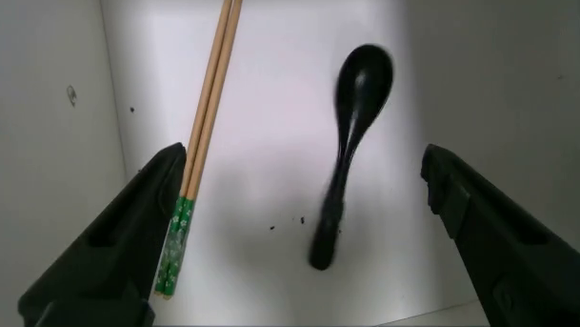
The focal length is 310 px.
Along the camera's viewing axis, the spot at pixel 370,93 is 200 mm out.
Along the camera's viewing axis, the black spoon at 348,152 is 210 mm out.
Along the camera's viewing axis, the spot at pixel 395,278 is 218 mm out.
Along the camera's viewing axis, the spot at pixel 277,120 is 209 mm out.
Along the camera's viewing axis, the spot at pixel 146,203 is 89 mm out.
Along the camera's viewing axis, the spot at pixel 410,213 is 214 mm out.
